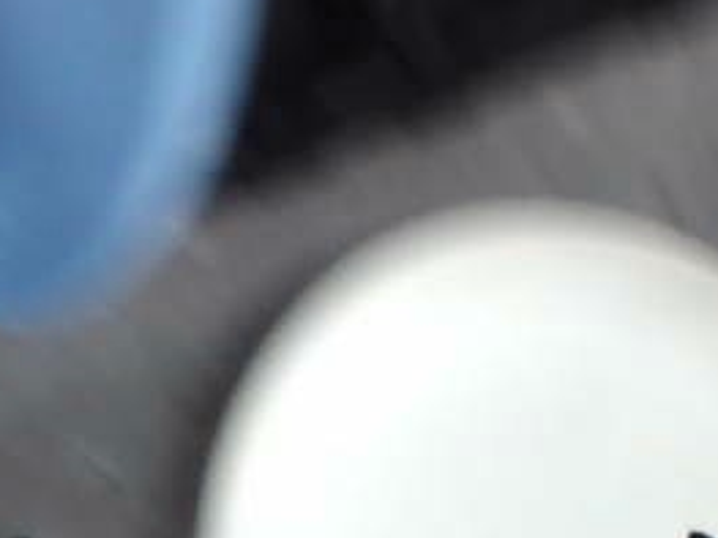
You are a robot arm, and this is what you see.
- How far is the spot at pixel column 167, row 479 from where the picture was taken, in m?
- Roughly 0.320 meters.
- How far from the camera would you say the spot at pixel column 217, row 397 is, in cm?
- It's about 33.2 centimeters away.
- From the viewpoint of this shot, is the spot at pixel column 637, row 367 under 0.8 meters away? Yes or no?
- yes
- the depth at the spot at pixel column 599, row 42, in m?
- That's 0.399 meters.
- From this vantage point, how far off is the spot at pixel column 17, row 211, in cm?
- The spot at pixel column 17, row 211 sits about 28.0 centimeters away.
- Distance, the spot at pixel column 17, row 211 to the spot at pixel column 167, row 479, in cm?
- Approximately 8.3 centimeters.
